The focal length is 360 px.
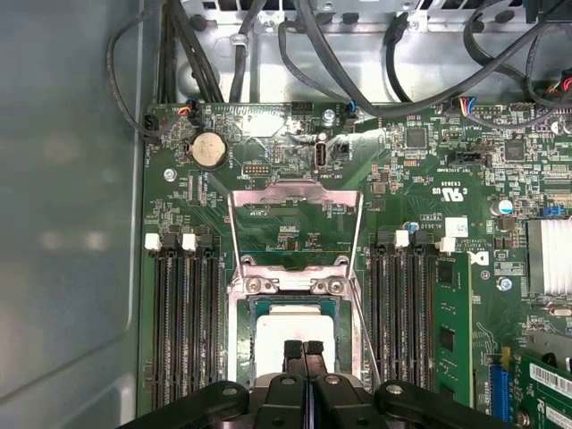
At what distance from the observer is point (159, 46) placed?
0.232 metres

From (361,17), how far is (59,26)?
6.75 inches

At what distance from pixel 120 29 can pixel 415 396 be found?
213 mm

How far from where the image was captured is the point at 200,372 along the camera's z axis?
201mm

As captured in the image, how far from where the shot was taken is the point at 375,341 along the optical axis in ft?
0.656

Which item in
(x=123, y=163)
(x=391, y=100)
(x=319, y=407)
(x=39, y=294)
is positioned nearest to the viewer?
(x=319, y=407)

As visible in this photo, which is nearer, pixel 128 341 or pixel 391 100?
pixel 128 341

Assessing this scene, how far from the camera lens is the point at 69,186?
0.474 ft

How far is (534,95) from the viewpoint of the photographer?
0.200 metres

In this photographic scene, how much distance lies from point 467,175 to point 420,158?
0.029 meters

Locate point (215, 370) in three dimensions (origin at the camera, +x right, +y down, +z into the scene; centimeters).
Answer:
(-3.9, 8.7, 20.1)

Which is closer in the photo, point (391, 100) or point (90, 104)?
point (90, 104)

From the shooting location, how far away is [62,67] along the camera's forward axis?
13.9 cm

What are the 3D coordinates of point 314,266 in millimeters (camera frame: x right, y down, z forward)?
(17, 27, 201)

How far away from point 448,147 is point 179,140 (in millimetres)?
160

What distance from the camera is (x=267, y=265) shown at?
0.204 m

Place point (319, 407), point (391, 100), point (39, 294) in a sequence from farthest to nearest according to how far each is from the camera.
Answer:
1. point (391, 100)
2. point (39, 294)
3. point (319, 407)

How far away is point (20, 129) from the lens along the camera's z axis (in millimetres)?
116

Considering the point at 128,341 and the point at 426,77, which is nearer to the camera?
the point at 128,341

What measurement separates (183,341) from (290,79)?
0.570 ft

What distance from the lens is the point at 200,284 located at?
0.670 feet

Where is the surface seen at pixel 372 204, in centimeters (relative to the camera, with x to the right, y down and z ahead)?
(5.2, -0.8, 20.7)

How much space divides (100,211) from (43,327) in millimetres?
59
